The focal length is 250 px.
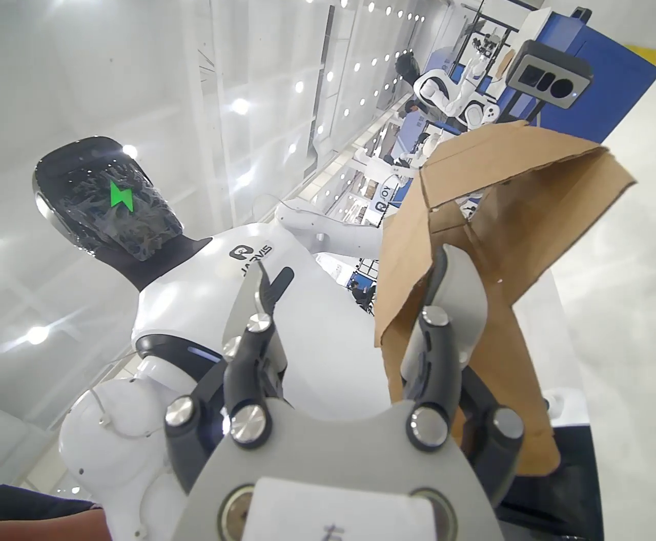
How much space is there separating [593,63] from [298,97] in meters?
4.918

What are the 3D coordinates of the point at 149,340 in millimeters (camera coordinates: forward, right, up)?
(331, -269, -121)

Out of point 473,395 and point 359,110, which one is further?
point 359,110

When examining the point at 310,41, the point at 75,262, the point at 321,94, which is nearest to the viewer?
the point at 75,262

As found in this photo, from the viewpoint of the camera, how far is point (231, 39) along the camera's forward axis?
10.169 feet

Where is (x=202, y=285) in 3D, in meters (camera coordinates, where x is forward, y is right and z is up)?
(0.342, -0.193, -0.041)

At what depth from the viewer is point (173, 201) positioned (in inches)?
136.31

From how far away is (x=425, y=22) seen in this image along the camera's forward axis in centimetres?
593.6

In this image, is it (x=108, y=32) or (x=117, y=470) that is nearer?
(x=117, y=470)

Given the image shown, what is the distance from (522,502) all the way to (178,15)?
456.7 cm

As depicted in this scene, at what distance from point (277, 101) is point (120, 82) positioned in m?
2.419

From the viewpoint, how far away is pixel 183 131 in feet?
10.419

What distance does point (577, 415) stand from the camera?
0.626m

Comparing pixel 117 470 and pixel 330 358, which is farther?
pixel 330 358

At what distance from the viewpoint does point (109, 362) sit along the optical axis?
337.8 cm

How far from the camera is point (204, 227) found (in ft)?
13.401

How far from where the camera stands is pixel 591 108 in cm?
69.3

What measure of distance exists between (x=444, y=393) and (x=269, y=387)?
50mm

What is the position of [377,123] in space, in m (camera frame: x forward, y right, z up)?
(6.909, 1.146, 3.794)

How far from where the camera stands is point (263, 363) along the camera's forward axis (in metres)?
0.076

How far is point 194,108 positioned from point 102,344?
356.2cm

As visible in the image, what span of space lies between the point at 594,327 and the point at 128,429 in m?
0.653

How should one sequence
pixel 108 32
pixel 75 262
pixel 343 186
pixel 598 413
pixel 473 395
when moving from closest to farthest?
pixel 473 395 < pixel 598 413 < pixel 108 32 < pixel 75 262 < pixel 343 186
